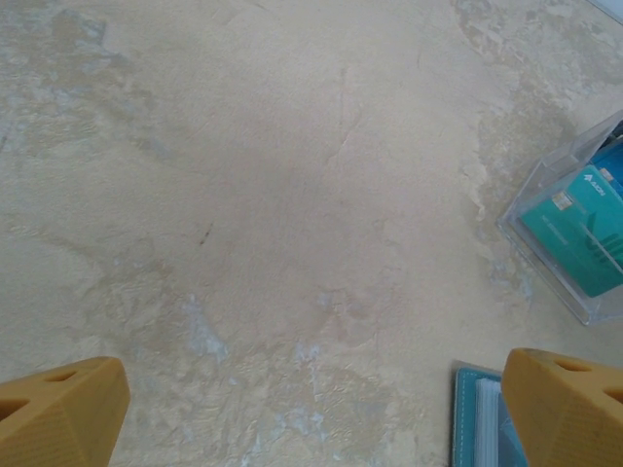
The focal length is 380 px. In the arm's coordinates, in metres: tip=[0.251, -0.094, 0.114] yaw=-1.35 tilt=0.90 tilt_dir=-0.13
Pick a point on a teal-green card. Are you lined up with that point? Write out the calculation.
Teal-green card: at (576, 224)
Spot straight below the gripper: (226, 371)
Offset right in the picture ≈ 0.232 m
Offset up in the picture ≈ 0.101 m
Picture right, in the arm's axes = (cos(yaw), sin(yaw)) = (cos(-1.35), sin(-1.35)) = (0.219, -0.976)
Picture up, in the arm's axes = (-sin(yaw), cos(yaw)) = (0.976, 0.219)
Move = offset right × picture right + offset up × picture up = 0.232 × (0.219, -0.976) + 0.101 × (0.976, 0.219) = (0.149, -0.204) m
New position = tip + move = (0.251, -0.094) + (0.149, -0.204) = (0.400, -0.298) m
Distance to move = √(0.149² + (-0.204)²) = 0.253 m
Lined up (within 0.02 m)? 0.253 ≥ 0.02, so no
